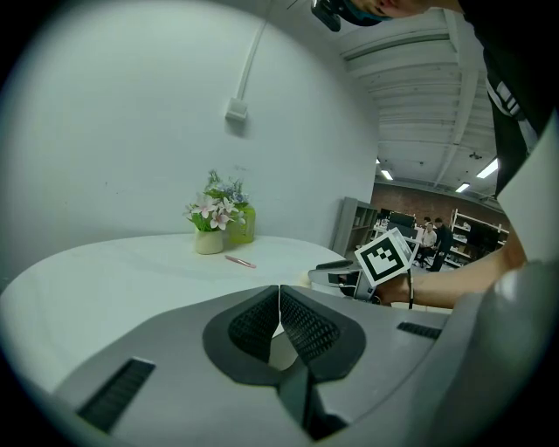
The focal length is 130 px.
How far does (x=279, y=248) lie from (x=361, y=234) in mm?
1280

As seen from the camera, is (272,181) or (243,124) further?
(272,181)

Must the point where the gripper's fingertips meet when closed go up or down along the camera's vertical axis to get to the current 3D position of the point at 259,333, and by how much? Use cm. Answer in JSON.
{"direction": "down", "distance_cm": 2.2}

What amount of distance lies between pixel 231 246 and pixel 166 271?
254 millimetres

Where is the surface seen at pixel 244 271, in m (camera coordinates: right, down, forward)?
(-0.095, 0.154, 0.370)

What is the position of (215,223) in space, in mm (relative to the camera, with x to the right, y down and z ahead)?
(-188, 12, 381)

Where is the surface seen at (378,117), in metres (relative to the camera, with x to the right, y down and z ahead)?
(1.551, -1.571, 1.416)

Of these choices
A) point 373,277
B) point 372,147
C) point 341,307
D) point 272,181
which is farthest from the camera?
point 372,147

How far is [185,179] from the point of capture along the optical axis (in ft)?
1.581

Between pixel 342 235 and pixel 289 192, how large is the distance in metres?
0.703

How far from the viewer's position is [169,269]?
0.297 m

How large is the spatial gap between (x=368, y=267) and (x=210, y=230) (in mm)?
434

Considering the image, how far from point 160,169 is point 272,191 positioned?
21.72 inches

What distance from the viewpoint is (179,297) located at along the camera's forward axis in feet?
0.739

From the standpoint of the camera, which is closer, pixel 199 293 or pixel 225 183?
pixel 199 293

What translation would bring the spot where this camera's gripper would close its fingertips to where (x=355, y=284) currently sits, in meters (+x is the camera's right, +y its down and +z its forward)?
(0.132, 0.063, 0.095)

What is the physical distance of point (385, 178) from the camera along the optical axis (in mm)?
3884

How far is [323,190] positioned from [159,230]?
106.3 centimetres

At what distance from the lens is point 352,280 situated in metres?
0.210

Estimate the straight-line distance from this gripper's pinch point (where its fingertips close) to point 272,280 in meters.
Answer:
0.269

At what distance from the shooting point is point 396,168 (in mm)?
3196

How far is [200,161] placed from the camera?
49.6cm

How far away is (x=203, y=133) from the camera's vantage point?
0.466 m

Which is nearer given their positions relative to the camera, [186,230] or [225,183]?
[225,183]

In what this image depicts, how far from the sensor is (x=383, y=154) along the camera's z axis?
109.88 inches

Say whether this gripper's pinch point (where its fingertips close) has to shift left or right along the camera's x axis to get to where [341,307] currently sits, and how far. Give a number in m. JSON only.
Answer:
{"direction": "right", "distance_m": 0.030}

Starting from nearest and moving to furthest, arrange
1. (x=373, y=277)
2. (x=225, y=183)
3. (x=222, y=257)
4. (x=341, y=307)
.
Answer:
(x=341, y=307), (x=373, y=277), (x=222, y=257), (x=225, y=183)
